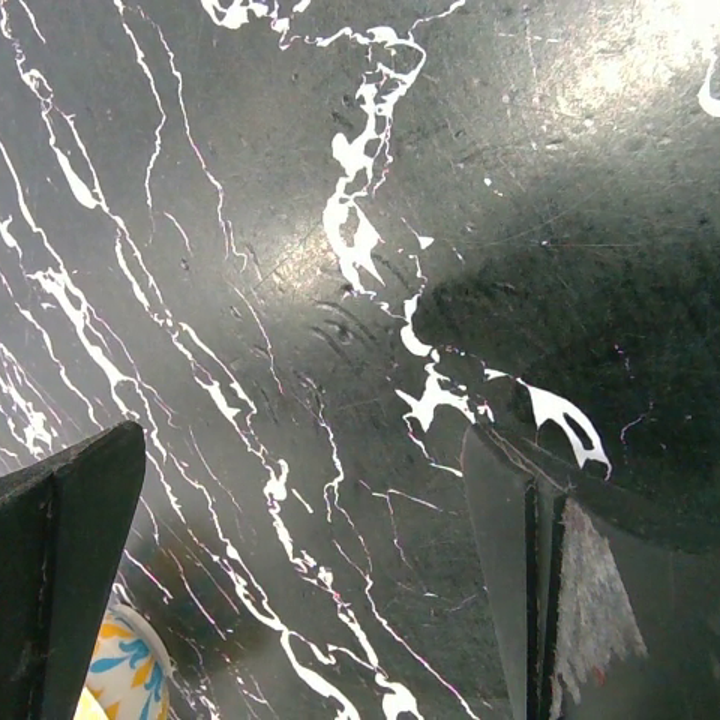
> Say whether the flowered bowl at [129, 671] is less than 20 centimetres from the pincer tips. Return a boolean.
False
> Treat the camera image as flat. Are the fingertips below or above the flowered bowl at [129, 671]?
Above
